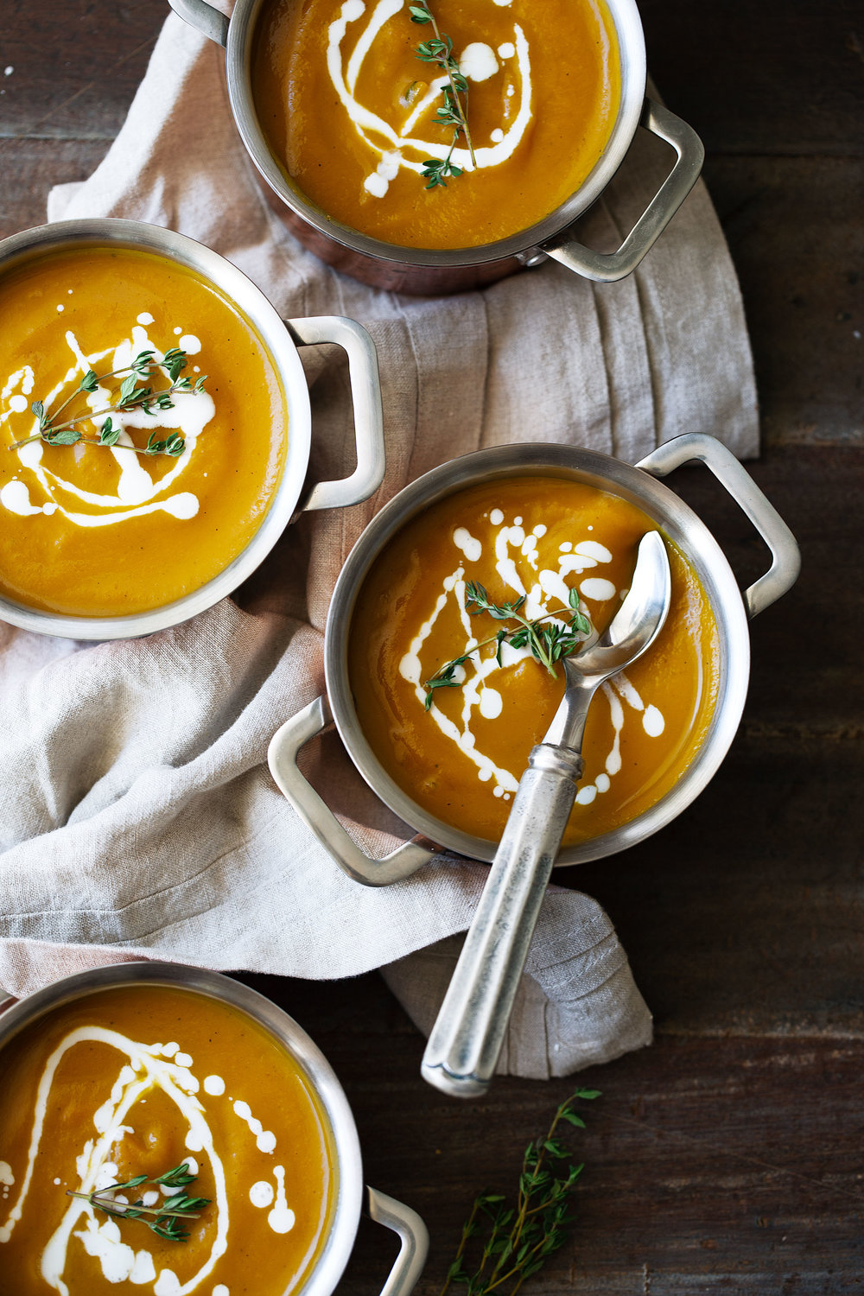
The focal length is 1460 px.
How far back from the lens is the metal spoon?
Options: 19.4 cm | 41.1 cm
41.1 cm
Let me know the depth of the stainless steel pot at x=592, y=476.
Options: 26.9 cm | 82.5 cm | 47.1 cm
47.1 cm
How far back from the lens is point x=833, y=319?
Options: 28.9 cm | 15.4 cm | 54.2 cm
54.2 cm
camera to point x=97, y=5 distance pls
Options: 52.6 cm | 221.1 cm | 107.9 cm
52.6 cm
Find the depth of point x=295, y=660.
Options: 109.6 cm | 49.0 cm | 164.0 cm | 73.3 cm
49.0 cm
